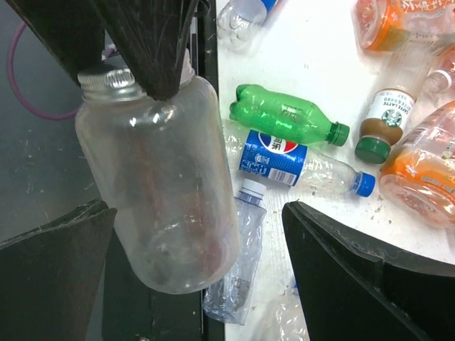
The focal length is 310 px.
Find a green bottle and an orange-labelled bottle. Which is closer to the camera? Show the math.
Green bottle: pixel (285, 114), depth ≈ 40.9 cm
Orange-labelled bottle: pixel (446, 162), depth ≈ 35.7 cm
Compare the depths: 35.7 < 40.9
Closer to the camera: orange-labelled bottle
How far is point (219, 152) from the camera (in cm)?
15.5
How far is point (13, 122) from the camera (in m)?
0.51
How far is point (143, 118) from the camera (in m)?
0.12
